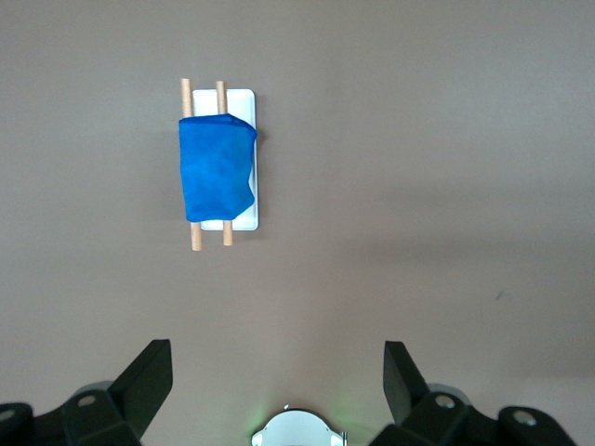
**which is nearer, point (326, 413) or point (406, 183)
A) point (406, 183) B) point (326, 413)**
A

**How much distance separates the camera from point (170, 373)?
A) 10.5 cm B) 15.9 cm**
B

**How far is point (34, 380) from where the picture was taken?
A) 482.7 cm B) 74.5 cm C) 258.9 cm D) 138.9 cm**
B

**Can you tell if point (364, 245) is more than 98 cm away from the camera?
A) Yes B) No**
B

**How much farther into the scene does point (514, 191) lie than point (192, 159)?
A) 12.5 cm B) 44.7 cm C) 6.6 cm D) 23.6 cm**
A

